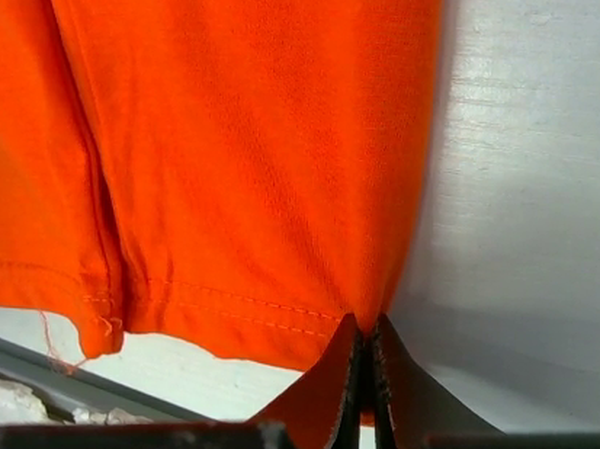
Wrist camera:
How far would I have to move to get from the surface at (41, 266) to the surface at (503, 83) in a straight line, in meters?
approximately 0.164 meters
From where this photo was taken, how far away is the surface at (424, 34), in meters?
approximately 0.105 meters
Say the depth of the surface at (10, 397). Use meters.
approximately 0.274 meters
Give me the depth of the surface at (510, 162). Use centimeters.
approximately 11.1 centimeters
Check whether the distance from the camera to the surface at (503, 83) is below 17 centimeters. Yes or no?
yes
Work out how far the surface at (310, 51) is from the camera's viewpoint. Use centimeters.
approximately 11.9 centimeters
